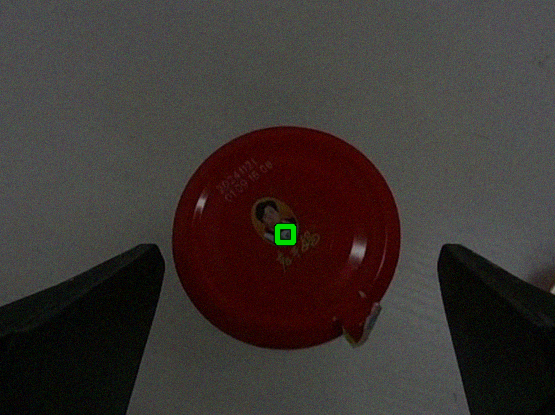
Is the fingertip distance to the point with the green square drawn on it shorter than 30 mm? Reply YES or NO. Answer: YES
